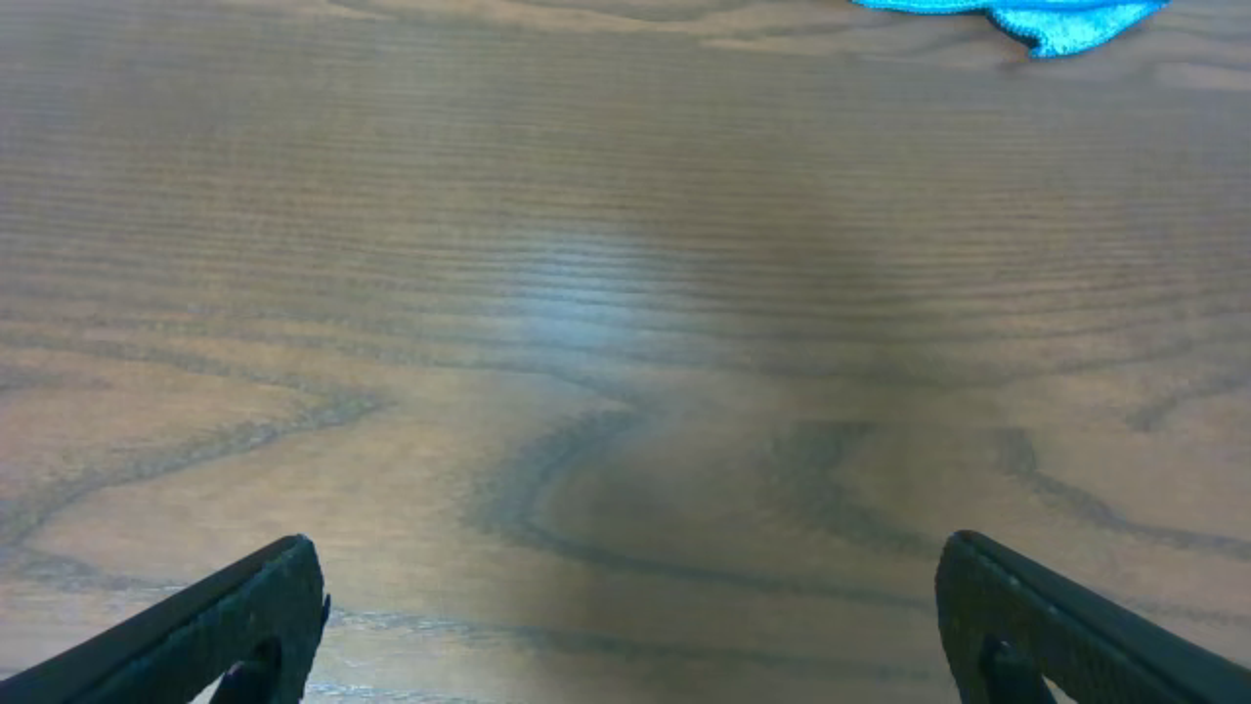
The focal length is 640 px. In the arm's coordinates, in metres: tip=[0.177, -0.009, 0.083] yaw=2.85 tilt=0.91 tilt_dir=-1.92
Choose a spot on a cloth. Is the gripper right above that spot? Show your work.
Cloth: pixel (1066, 28)
Going straight down, the gripper lands at: (592, 625)
Error right in the picture ≈ 0.221 m
Error up in the picture ≈ 0.268 m
Picture right, in the arm's axes = (cos(yaw), sin(yaw)) = (cos(2.85), sin(2.85)) = (-0.958, 0.287)
Picture up, in the arm's axes = (-sin(yaw), cos(yaw)) = (-0.287, -0.958)
Move = error right × picture right + error up × picture up = 0.221 × (-0.958, 0.287) + 0.268 × (-0.287, -0.958) = (-0.289, -0.193) m
New position = tip + move = (0.177, -0.009) + (-0.289, -0.193) = (-0.112, -0.202) m
Length of the move = √((-0.289)² + (-0.193)²) = 0.348 m
Lined up (within 0.02 m)? 0.348 ≥ 0.02, so no
